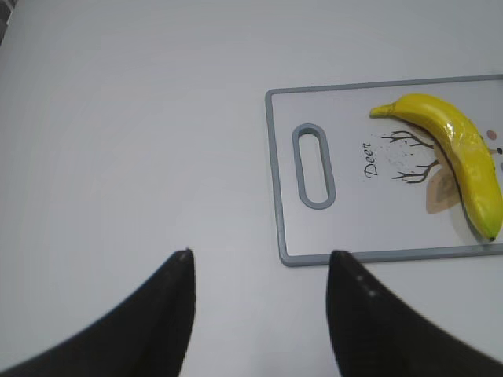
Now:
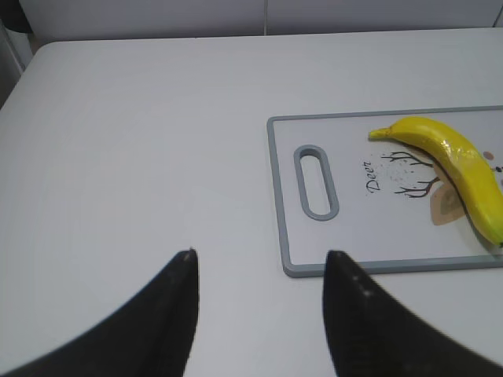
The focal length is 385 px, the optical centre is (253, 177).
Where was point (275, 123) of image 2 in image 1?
[274, 97]
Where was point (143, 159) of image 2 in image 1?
[140, 139]
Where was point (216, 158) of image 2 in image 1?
[213, 138]
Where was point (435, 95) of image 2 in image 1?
[444, 60]
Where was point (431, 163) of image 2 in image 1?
[431, 144]
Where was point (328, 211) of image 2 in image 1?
[325, 199]
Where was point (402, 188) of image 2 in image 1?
[400, 173]
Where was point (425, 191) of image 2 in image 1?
[423, 176]
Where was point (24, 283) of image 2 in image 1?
[37, 274]
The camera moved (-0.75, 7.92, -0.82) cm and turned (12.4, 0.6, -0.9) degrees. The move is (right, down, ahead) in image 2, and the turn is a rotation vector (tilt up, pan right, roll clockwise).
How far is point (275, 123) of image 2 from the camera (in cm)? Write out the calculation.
In image 1: (274, 97)
Lens distortion: small
Without the rotation = (274, 97) rotated by (-12.4, -0.6, 0.9) degrees = (270, 182)
Disparity in y = 182 - 123 = 59 px
Pixels from centre = 182 - 177 = 5 px
Depth = (focal length * move down - pixels from centre * move ahead) / disparity = (385 * 7.92 - 5 * (-0.82)) / 59 = (3049.2 - (-4.1)) / 59 = 3053.3 / 59 = 51.8 cm
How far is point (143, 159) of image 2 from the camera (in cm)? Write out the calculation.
In image 1: (140, 139)
Lens distortion: small
Without the rotation = (140, 139) rotated by (-12.4, -0.6, 0.9) degrees = (135, 221)
Disparity in y = 221 - 159 = 62 px
Pixels from centre = 221 - 177 = 44 px
Depth = (focal length * move down - pixels from centre * move ahead) / disparity = (385 * 7.92 - 44 * (-0.82)) / 62 = (3049.2 - (-36.08)) / 62 = 3085.28 / 62 = 49.8 cm
